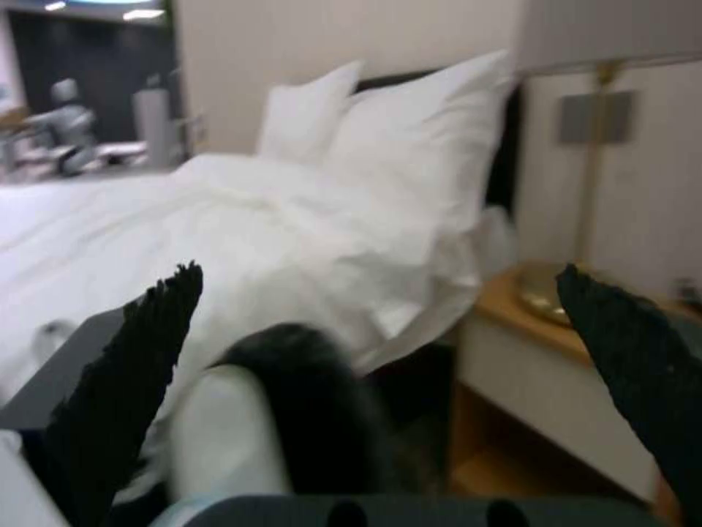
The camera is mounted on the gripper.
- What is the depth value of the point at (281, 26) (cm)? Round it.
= 196
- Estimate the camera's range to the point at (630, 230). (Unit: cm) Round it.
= 85
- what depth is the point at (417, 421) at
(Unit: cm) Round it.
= 117
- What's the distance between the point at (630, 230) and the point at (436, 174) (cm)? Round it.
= 47
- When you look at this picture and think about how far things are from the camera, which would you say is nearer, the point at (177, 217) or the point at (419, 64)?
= point at (177, 217)
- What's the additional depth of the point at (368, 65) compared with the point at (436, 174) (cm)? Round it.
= 56
